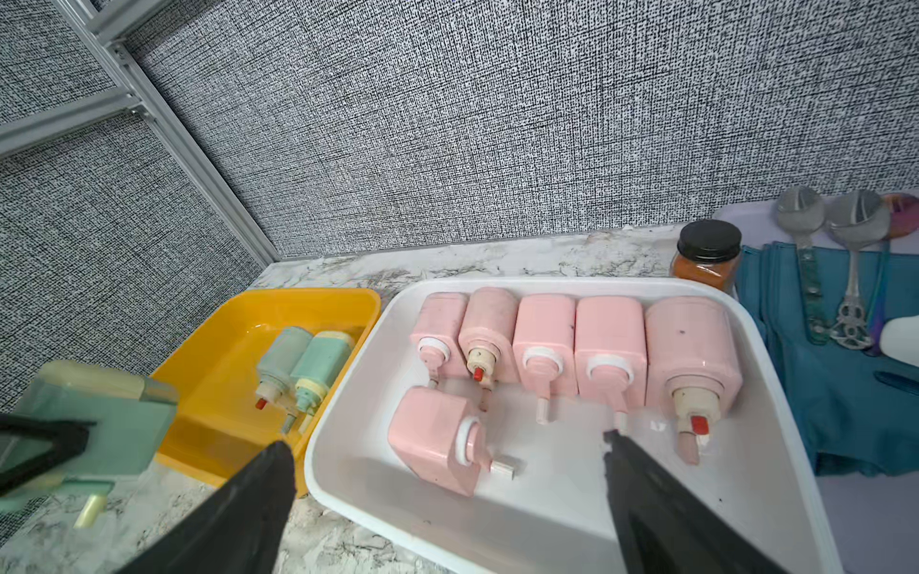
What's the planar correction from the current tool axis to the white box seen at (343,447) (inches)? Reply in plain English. In gripper coordinates, pointing the fingers straight at the white box seen at (343,447) calls for a shift of 4.3 inches to the left and 8.0 inches down.
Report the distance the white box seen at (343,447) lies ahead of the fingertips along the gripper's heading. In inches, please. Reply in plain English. The approach-axis offset between the TCP and the white box seen at (343,447) is 6.3 inches.
